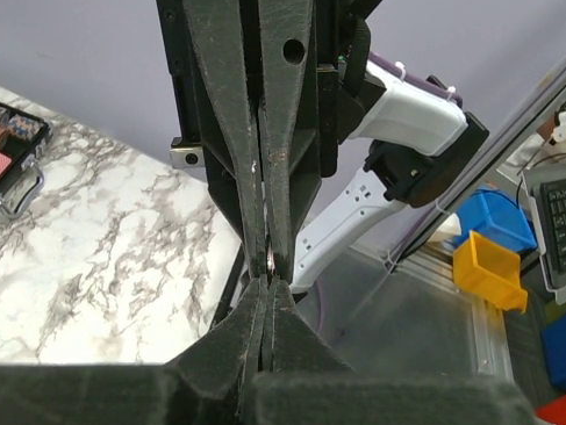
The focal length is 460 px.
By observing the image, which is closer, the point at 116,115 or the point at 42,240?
the point at 42,240

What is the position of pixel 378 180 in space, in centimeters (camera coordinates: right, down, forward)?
(11.5, -3.8, 55.0)

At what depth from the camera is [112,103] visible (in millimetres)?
880

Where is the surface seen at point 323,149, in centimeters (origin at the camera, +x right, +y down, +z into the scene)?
(1.9, -2.9, 21.1)

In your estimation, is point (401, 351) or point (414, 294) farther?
point (414, 294)

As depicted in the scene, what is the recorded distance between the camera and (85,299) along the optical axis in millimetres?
654

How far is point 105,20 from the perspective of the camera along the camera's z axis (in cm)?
77.7

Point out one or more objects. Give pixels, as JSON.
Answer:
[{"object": "keyring", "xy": [269, 259]}]

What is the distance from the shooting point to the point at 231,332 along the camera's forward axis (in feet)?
0.32

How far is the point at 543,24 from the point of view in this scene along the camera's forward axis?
25.20 inches

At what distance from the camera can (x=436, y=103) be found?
43.5cm

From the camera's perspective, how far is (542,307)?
8.335 ft

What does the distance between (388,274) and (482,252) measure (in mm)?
257

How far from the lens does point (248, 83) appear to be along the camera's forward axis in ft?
0.56

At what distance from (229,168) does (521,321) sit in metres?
2.62

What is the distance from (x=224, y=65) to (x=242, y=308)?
0.301ft

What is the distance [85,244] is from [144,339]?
183 mm

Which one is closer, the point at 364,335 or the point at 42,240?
the point at 42,240
